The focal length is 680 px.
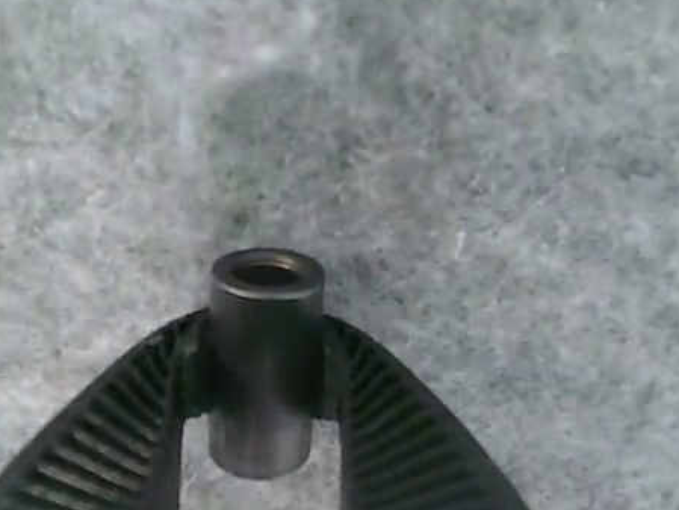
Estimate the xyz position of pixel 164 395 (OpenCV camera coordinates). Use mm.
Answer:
(-26, 21, 102)

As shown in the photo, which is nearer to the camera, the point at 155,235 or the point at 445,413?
the point at 445,413

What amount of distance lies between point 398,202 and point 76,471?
6.9cm

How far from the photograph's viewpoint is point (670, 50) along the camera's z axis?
118mm

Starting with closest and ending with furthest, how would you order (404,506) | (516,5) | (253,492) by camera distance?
(404,506)
(516,5)
(253,492)

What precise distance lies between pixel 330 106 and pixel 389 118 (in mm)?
11

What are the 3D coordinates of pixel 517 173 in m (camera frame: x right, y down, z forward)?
(0.032, -0.015, 0.123)

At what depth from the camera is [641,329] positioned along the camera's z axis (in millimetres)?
134

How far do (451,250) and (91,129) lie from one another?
0.225ft

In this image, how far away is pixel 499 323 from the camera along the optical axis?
132 millimetres

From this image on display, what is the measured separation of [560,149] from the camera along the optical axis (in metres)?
0.12

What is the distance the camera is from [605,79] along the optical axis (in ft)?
0.39

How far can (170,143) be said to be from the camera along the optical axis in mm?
119

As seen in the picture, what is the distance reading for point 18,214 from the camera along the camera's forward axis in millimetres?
121

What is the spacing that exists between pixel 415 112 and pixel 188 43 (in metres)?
0.04

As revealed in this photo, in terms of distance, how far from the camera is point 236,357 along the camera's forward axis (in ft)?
0.36

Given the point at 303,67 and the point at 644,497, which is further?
the point at 644,497

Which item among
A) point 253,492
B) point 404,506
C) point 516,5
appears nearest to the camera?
point 404,506

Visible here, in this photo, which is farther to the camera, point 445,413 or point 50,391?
point 50,391

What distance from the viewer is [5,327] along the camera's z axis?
0.13 meters

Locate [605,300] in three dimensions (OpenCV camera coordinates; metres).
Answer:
(0.050, 0.008, 0.132)

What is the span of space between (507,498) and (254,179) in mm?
67
